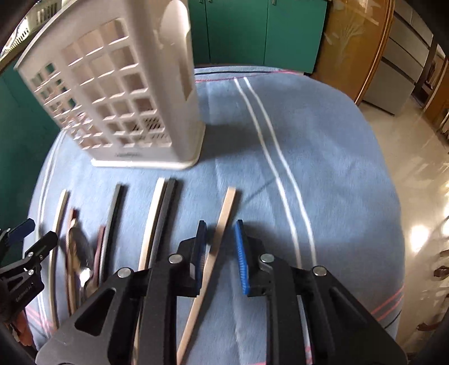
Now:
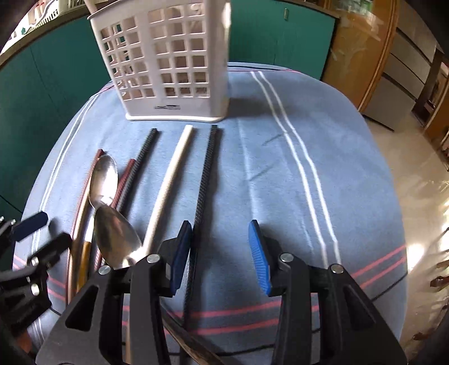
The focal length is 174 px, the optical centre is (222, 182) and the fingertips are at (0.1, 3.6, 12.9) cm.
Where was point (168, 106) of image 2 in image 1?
[128, 154]
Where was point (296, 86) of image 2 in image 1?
[289, 96]
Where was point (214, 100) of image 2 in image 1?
[179, 144]
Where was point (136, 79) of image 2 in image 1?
[86, 127]
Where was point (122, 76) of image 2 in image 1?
[70, 127]
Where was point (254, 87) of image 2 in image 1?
[237, 103]
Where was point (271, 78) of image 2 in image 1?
[258, 87]
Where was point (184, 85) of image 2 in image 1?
[137, 135]
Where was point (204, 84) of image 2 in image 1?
[160, 131]
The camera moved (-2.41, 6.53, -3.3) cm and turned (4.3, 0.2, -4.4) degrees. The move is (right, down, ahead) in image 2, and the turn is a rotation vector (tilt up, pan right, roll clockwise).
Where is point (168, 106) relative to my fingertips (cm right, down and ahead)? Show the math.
Match in image 1: (128, 154)
Lens distortion: too large to triangulate
Depth ~ 18.0 cm
Right of the camera ~ -6.2 cm
Down from the camera ~ -8.8 cm
Offset = (right, down, depth) - fingertips = (-6.2, -8.8, 18.0) - (0.1, 3.6, 12.9) = (-6.3, -12.4, 5.1) cm
Between the fingers? no
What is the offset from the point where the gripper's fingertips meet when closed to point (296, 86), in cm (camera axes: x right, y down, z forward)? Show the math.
Match in image 1: (289, 96)
Lens distortion: too large to triangulate
Depth ~ 23.0 cm
Right of the camera ~ 11.9 cm
Down from the camera ~ -15.4 cm
Offset = (right, down, depth) - fingertips = (11.9, -15.4, 23.0) - (0.1, 3.6, 12.9) = (11.8, -19.0, 10.1) cm
Between the fingers? no
